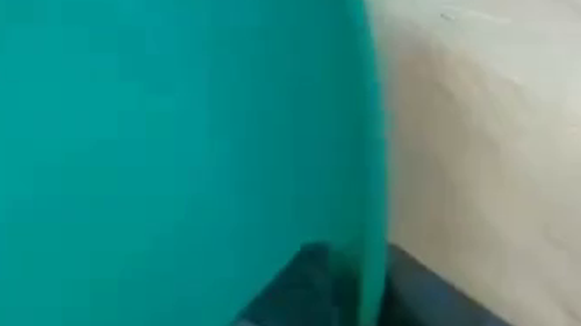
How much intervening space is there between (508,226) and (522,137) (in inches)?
0.76

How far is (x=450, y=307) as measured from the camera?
0.075 metres

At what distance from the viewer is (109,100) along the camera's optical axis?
0.157 m

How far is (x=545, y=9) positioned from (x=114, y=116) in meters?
0.110

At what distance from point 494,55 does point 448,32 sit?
0.013 meters

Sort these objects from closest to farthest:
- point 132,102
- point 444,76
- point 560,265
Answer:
point 560,265
point 444,76
point 132,102

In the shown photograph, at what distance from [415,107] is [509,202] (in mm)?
31

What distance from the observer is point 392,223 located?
126 mm

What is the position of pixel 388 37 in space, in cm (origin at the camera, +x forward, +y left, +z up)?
(14.1, -2.5, 3.1)

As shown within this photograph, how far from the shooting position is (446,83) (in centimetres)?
13.0

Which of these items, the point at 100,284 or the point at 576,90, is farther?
the point at 100,284

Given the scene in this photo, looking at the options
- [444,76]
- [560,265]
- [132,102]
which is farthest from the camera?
[132,102]

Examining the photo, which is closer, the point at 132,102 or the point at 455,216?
the point at 455,216

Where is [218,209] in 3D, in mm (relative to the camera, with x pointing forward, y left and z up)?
(138, 17, -11)

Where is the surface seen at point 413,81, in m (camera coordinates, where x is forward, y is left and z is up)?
(0.134, -0.029, 0.019)

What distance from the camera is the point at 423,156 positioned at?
0.127 meters

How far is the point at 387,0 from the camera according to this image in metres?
0.145

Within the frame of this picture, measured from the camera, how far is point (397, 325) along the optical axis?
0.080 m

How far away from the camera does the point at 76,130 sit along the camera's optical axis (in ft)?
0.521

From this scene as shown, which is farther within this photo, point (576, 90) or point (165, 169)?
point (165, 169)

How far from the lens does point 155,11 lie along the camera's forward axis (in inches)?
6.16

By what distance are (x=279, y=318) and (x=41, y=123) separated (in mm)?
118

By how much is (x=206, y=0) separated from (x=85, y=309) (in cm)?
8.6
